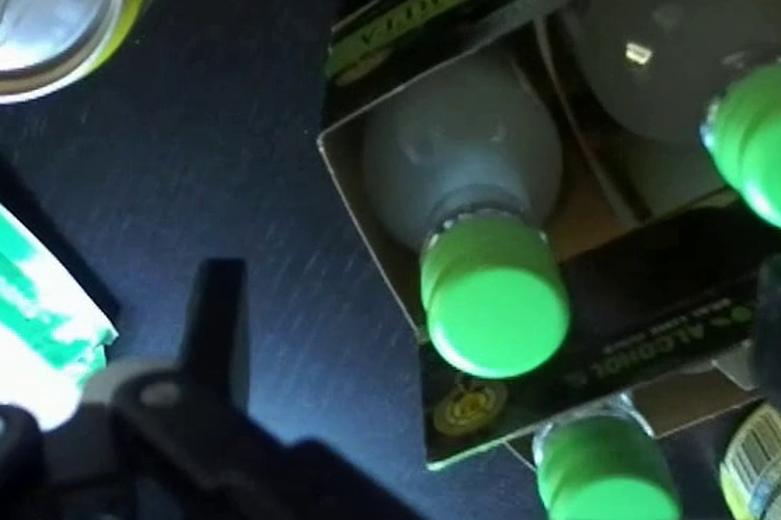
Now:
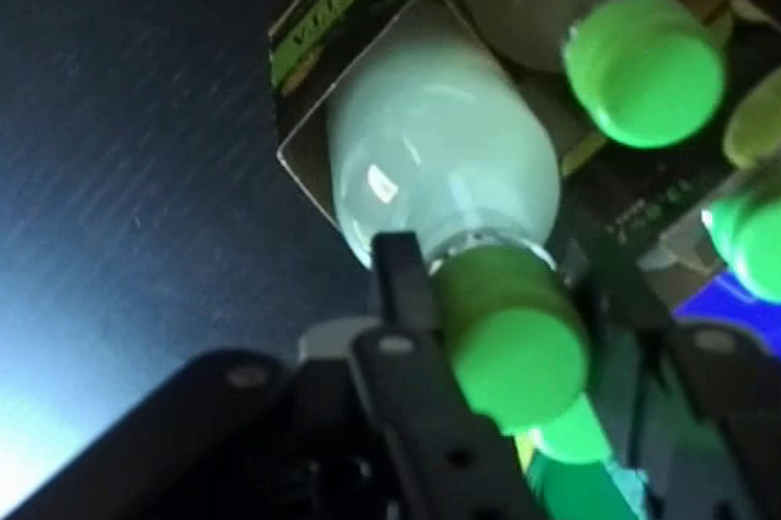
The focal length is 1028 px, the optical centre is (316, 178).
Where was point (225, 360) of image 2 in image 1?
on the gripper
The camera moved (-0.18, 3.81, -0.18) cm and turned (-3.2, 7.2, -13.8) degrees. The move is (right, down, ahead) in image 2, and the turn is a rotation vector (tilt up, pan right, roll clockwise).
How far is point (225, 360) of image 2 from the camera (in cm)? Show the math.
Match in image 1: it moves with the camera, so can't triangulate
Depth by eye ≈ 12.1 cm
